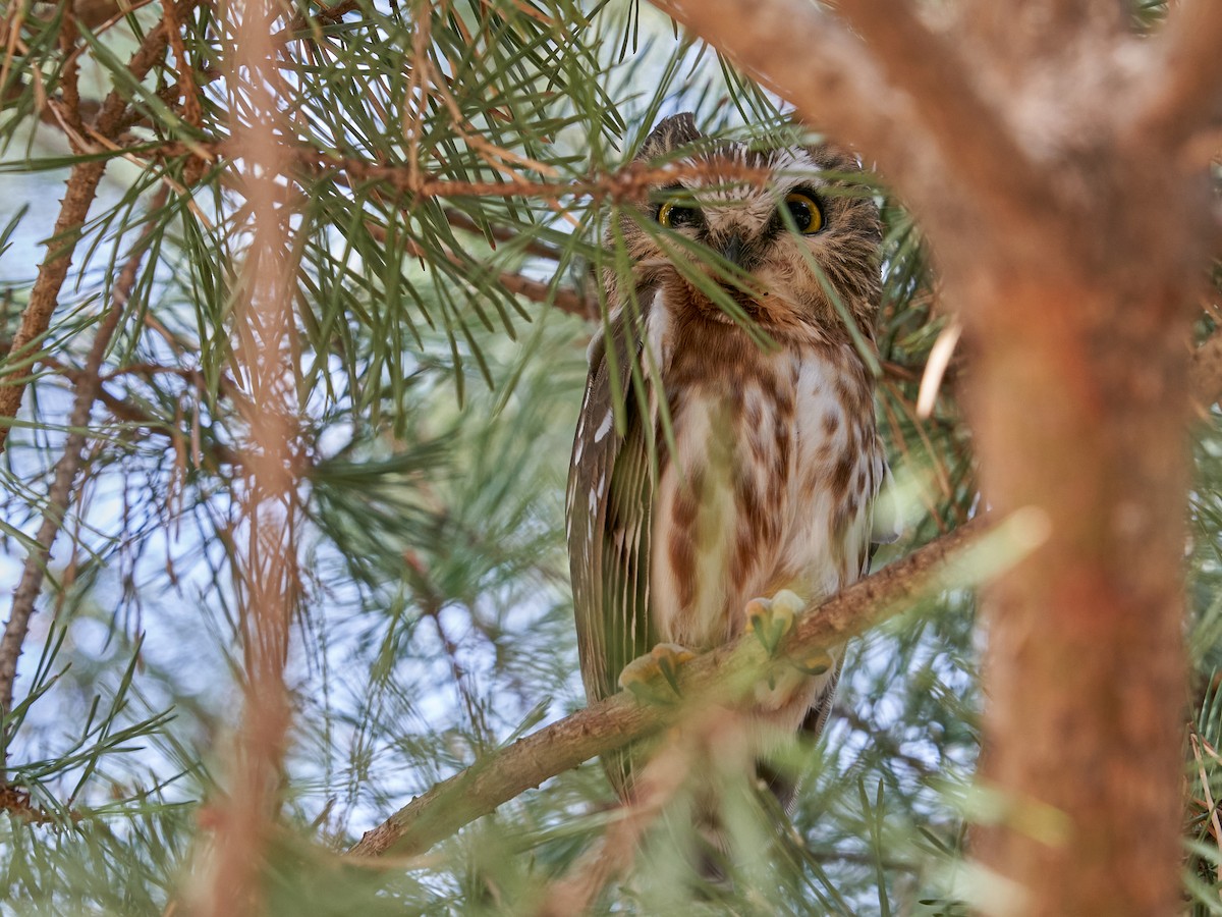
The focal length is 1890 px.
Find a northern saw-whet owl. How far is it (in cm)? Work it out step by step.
Pixel: (728, 417)
Opposite edges: (625, 794), (763, 153)
Apparent span = √((763 − 625)² + (794 − 153)²) = 656 px
True span ≈ 17.3 cm
Distance from the camera = focal length × true span ÷ apparent span = 1890 × 17.3 ÷ 656 = 49.8 cm
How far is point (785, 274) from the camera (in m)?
0.54
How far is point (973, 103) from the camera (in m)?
0.27
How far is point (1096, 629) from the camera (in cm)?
27.0
